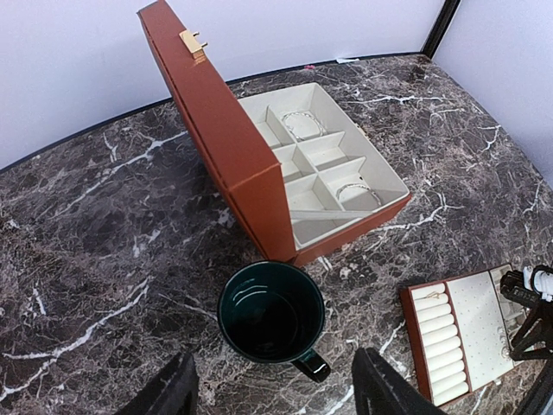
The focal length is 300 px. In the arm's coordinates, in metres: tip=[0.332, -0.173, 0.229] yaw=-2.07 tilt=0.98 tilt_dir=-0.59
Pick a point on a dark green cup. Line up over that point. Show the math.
Dark green cup: at (271, 306)
Spot straight below the gripper: (248, 371)
Gap right in the image: about 0.023 m
Gap up in the image: about 0.070 m
Image right, in the arm's axes = (cos(yaw), sin(yaw)) = (cos(-2.07), sin(-2.07)) = (-0.479, -0.878)
Image up, in the arm's axes = (-sin(yaw), cos(yaw)) = (0.878, -0.479)
Move = gap right * image right + gap up * image up = 0.023 * (-0.479, -0.878) + 0.070 * (0.878, -0.479) = (0.050, -0.054) m
Target = tip + move = (0.332, -0.173) + (0.050, -0.054) = (0.382, -0.227) m
Distance to move = sqrt(0.050^2 + (-0.054)^2) = 0.074 m
Lined up before moving (within 0.02 m)? 0.074 >= 0.02, so no
